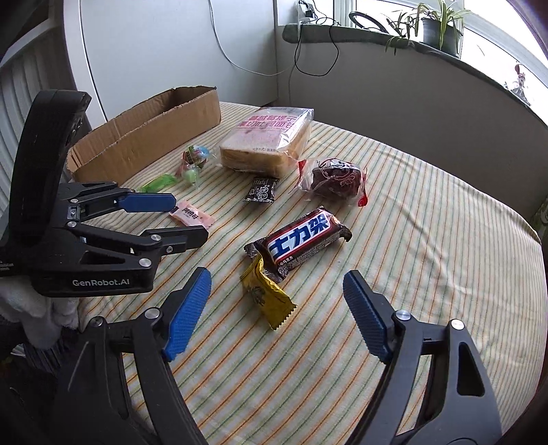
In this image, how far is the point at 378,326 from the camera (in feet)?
0.219

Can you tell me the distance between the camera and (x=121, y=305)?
0.128 meters

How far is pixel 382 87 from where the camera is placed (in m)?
0.483

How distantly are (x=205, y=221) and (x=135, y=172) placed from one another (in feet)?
0.528

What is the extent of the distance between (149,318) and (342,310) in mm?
117

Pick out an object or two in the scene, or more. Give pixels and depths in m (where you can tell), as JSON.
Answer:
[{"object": "brown chocolate bar", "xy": [301, 241], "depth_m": 0.148}, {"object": "white cabinet", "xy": [154, 51]}, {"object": "yellow candy", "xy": [269, 299], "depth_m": 0.122}, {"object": "potted plant", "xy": [438, 27]}]

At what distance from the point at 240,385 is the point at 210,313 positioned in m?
0.054

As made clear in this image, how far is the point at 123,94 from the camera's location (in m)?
0.314

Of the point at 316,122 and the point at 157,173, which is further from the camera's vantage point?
the point at 316,122

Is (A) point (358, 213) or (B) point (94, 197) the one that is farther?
(A) point (358, 213)

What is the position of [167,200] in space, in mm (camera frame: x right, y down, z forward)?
(-103, -15, 185)

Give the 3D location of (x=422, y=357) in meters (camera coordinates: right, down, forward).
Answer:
(0.102, 0.098, 0.095)

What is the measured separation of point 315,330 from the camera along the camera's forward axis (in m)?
0.121

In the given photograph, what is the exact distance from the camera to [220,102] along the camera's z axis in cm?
40.6

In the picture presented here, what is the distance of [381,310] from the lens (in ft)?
0.239

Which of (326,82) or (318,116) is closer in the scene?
(326,82)

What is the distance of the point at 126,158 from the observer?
219mm

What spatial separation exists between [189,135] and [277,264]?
0.254 m
